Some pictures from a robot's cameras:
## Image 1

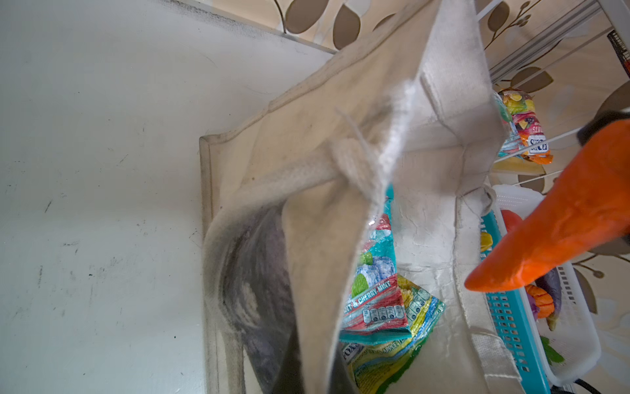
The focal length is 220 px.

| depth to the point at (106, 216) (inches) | 10.1 |
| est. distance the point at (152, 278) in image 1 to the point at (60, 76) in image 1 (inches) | 10.6 |
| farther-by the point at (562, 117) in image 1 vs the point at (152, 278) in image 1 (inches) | 13.2 |
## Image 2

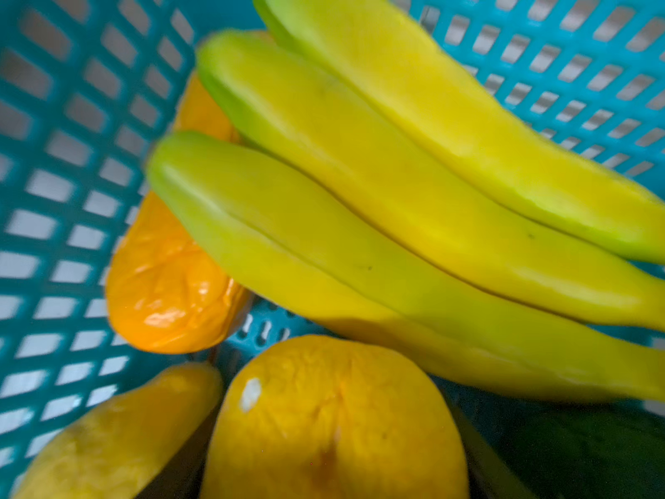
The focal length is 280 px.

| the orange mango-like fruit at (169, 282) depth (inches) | 3.4 |
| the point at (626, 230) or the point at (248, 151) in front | point at (248, 151) |
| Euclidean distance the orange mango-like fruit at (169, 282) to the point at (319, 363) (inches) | 2.1 |
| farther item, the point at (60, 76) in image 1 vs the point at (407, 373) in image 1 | point at (60, 76) in image 1 |
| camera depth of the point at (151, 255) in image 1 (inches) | 10.4 |
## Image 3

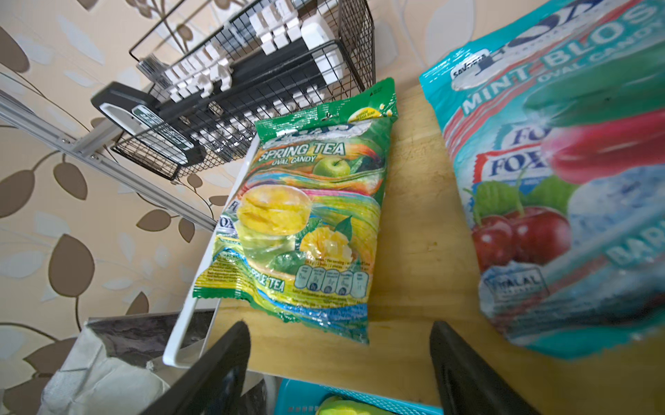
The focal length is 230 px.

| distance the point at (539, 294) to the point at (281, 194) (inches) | 5.0 |
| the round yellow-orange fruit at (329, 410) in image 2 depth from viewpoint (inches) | 2.5 |
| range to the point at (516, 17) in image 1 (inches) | 21.8 |
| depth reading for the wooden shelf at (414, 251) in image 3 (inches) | 4.9 |
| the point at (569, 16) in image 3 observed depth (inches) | 4.4 |
